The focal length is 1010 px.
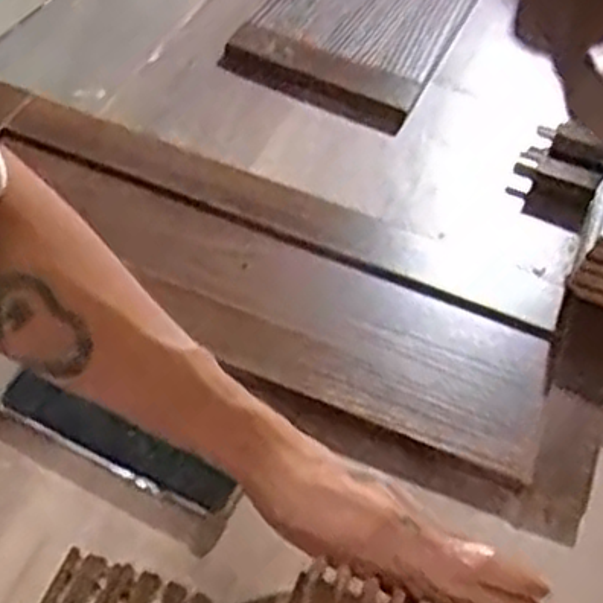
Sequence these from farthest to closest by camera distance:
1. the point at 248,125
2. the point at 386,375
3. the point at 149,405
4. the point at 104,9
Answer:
the point at 104,9, the point at 248,125, the point at 386,375, the point at 149,405

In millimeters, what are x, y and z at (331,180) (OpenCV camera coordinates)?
(23, -95, 789)

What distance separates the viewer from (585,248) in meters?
0.704

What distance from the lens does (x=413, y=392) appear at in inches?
26.27

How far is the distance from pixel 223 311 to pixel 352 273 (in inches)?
3.92

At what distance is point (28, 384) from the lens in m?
0.636

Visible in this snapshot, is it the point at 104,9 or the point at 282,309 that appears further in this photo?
the point at 104,9

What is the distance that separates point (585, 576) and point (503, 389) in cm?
12.4

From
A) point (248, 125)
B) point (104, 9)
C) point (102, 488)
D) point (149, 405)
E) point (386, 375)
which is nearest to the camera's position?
point (149, 405)

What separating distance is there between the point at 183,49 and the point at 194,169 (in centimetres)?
15.2

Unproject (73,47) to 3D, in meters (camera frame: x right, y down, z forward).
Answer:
(-0.498, -0.554, 2.159)

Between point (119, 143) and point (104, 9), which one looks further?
point (104, 9)

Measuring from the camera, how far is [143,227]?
722 millimetres

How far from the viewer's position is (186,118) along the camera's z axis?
0.809m

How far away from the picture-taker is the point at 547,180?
2.666ft

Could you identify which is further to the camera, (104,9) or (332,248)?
(104,9)

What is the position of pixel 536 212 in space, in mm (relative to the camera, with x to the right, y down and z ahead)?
(188, -72, 811)

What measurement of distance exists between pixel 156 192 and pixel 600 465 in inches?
14.20

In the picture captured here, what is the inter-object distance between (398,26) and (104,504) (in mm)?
507

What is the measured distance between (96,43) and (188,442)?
5.948 ft

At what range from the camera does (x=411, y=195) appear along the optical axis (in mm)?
791

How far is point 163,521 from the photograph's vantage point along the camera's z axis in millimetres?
603

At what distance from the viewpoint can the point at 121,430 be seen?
0.625 metres
